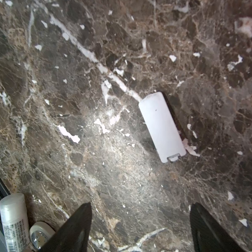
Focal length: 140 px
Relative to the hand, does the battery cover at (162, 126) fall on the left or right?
Right

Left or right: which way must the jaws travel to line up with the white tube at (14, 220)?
Left

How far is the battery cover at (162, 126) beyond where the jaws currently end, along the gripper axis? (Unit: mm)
58 mm

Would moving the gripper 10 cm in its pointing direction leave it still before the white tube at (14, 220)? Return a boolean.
False

